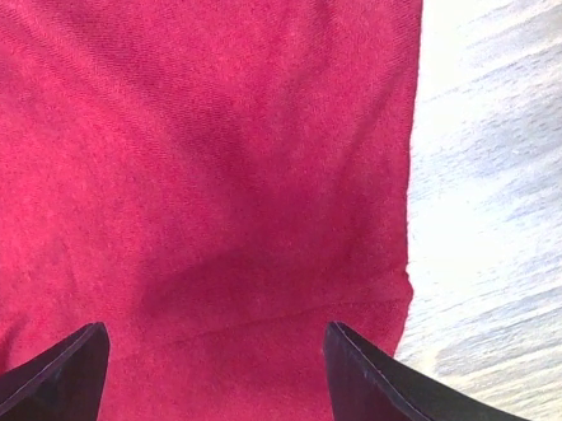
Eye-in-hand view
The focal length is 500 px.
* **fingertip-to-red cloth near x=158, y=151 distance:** 62 mm.
